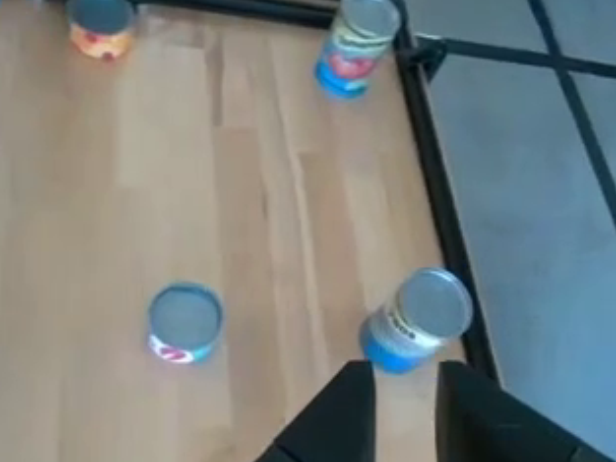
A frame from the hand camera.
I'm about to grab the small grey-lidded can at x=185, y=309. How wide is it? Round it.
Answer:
0.06 meters
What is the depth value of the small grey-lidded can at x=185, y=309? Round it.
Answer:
0.55 meters
